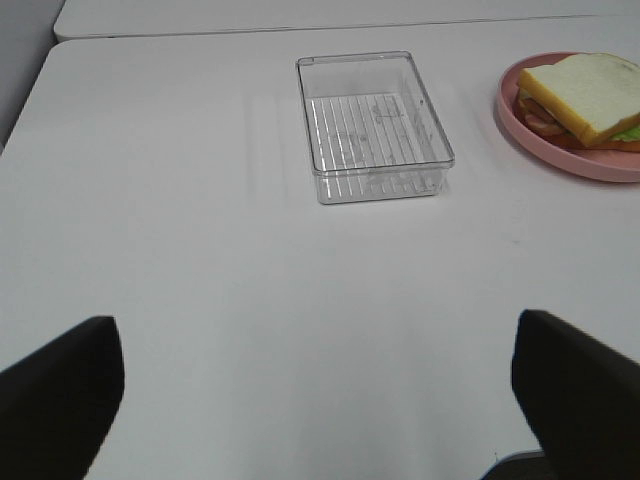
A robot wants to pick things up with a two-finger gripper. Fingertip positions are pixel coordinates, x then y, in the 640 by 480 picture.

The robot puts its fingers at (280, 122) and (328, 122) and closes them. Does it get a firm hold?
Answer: Yes

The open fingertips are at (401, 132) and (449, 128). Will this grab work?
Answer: Yes

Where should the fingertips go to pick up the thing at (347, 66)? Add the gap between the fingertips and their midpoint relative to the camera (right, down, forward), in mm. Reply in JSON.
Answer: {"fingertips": [[402, 125], [445, 124]], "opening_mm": 46, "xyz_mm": [113, -100, 529]}

